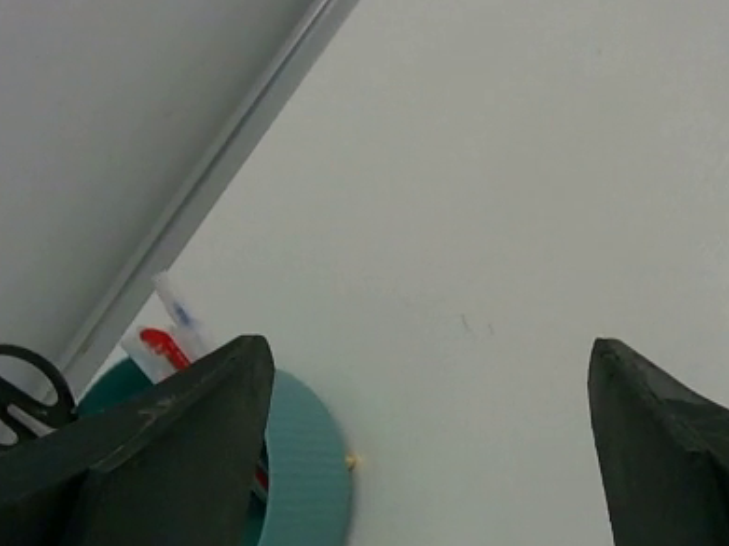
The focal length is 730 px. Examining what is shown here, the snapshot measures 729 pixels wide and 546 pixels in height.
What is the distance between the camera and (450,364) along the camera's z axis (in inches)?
16.42

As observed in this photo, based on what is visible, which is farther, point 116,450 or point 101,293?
point 101,293

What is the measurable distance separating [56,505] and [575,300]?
34.5cm

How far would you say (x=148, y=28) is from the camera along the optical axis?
1.719 ft

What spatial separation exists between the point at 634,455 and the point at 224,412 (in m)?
0.07

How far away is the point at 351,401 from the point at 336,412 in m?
0.01

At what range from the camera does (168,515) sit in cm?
10.3

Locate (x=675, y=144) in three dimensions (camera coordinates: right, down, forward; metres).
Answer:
(0.171, -0.071, 0.383)

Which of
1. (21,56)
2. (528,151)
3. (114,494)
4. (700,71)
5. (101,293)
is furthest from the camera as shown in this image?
(101,293)

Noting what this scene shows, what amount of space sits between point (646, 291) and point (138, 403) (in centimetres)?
31.7

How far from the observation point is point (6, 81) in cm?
48.5

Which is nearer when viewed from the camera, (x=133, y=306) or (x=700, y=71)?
(x=700, y=71)

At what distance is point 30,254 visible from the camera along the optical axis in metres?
0.56

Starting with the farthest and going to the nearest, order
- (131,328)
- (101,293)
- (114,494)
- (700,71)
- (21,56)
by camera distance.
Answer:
(101,293)
(131,328)
(21,56)
(700,71)
(114,494)

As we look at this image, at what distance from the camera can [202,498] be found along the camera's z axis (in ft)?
0.38

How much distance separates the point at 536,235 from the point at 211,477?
12.61 inches

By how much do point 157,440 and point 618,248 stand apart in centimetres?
33.1

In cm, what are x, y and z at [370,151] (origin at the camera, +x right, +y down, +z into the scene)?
(0.5, -8.0, 48.5)

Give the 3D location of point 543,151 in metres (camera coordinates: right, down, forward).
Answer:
(0.106, -0.072, 0.422)

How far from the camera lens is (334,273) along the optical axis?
0.47 m

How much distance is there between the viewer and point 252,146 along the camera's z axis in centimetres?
56.3

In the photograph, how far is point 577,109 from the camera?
41.8 centimetres

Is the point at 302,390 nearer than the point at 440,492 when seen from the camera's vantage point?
No
